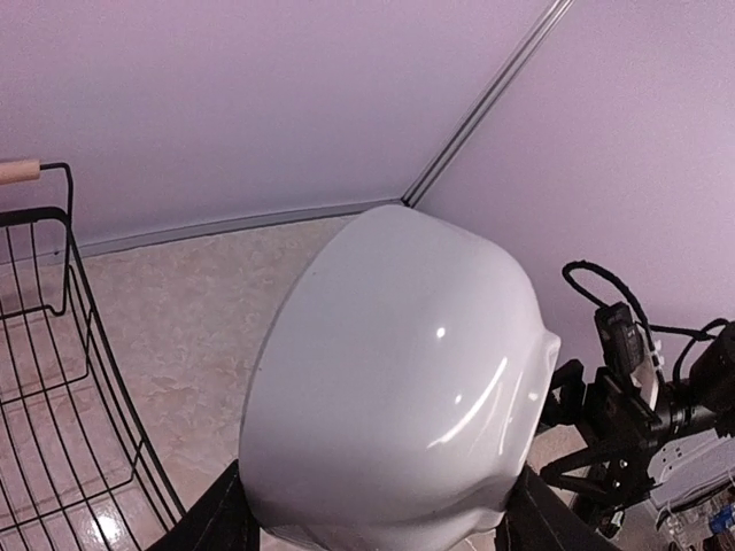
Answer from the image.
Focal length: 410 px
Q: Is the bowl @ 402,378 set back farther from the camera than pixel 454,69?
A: no
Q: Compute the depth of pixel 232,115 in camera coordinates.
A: 47.1 centimetres
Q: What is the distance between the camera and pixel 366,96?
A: 60.6 centimetres
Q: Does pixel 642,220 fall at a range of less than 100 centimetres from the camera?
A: yes
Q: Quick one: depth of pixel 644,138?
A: 62.6 centimetres
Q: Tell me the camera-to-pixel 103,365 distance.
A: 37.7 centimetres
